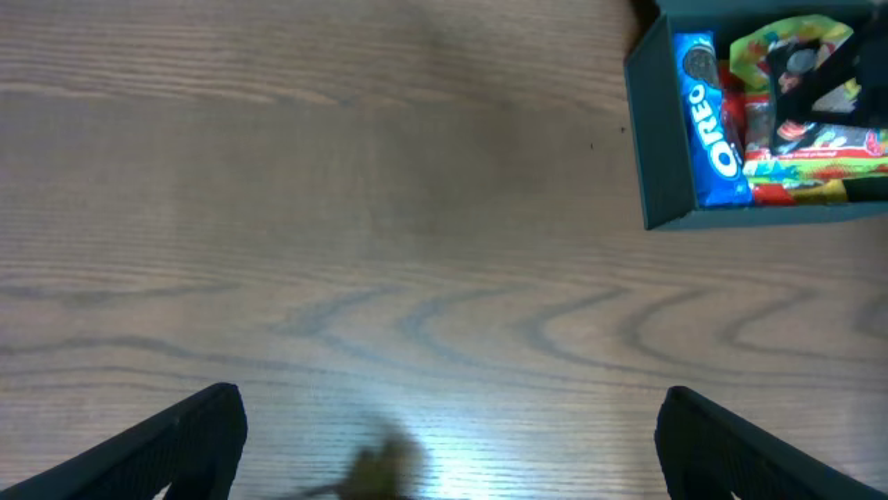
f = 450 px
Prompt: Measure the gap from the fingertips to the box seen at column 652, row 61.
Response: 43.5 cm

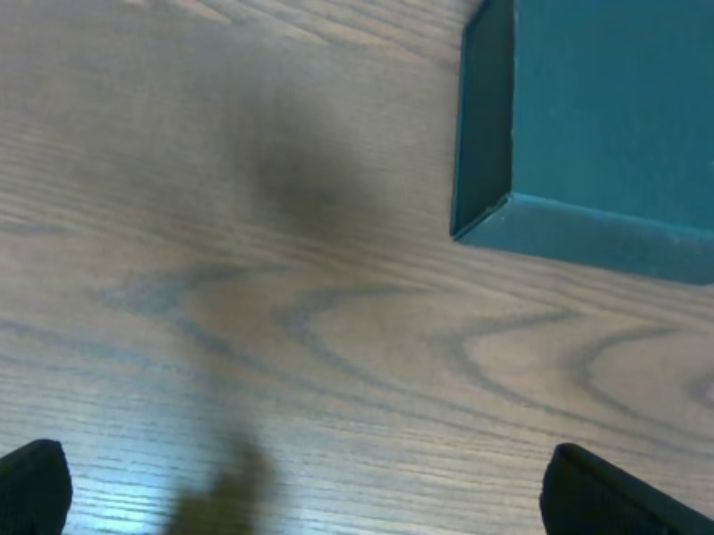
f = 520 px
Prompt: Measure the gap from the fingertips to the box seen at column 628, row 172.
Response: 30.8 cm

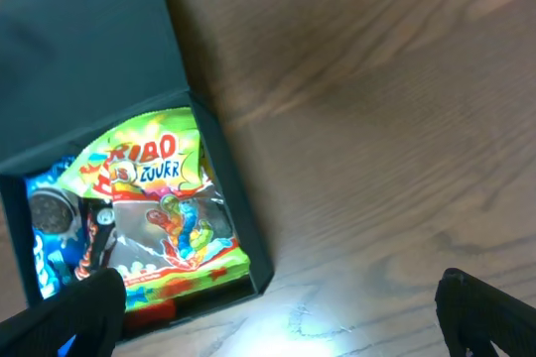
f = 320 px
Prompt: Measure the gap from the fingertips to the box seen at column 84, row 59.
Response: 32.2 cm

